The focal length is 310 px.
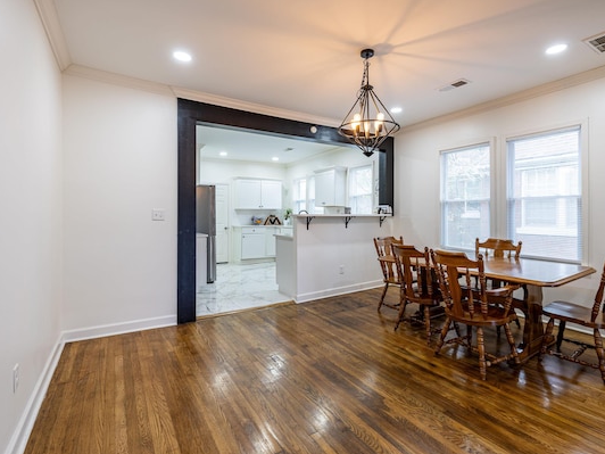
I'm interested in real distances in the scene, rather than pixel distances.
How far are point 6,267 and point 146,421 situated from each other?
3.83 feet

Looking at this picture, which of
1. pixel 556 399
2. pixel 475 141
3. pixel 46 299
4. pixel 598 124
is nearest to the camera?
pixel 556 399

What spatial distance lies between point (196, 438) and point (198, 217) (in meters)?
4.68

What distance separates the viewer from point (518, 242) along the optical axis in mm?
3645

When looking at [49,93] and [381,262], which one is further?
[381,262]

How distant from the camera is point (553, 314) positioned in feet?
8.16

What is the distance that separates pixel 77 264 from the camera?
3.28m

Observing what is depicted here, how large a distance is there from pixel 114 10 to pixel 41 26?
55cm

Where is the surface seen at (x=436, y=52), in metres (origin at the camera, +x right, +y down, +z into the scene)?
(1.27, -1.64, 2.86)

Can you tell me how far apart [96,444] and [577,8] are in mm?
4271

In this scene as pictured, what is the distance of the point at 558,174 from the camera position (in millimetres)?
3475

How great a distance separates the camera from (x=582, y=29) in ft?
8.01

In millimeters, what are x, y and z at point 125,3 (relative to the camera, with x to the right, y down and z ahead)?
(-1282, -1626, 2298)

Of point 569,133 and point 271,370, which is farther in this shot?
point 569,133

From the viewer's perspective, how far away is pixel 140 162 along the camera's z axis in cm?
354

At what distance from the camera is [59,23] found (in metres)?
2.52

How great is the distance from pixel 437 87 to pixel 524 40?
107cm

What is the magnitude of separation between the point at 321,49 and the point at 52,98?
2.40m

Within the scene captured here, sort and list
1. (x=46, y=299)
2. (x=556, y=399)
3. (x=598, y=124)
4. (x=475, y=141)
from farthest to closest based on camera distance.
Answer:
1. (x=475, y=141)
2. (x=598, y=124)
3. (x=46, y=299)
4. (x=556, y=399)

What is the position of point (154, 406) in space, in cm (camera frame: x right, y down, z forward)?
(-97, 118, 211)

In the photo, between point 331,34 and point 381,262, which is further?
point 381,262

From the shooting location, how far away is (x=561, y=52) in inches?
111

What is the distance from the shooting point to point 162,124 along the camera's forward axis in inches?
144
